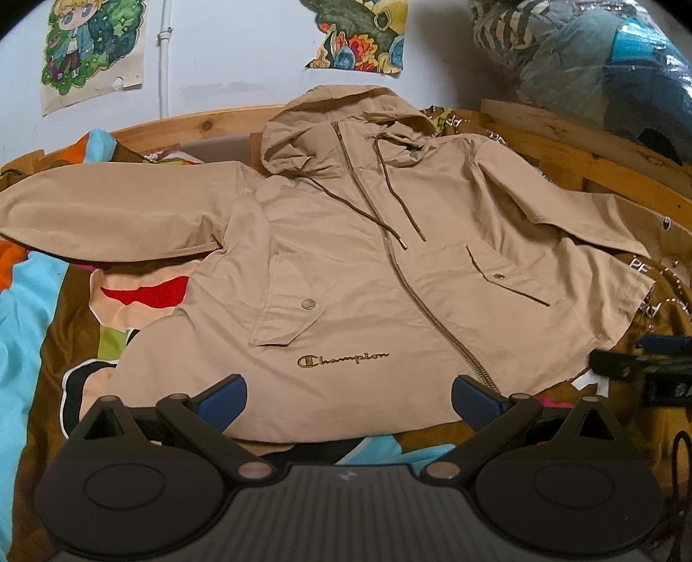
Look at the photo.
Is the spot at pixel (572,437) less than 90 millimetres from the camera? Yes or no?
yes

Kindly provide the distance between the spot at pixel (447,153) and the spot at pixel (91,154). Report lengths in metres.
0.612 metres

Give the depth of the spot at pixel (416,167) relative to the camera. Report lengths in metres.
0.551 metres

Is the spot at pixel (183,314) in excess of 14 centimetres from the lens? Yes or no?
yes

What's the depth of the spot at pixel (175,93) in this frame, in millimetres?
481 millimetres

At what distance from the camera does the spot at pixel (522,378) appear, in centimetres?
24.9 centimetres

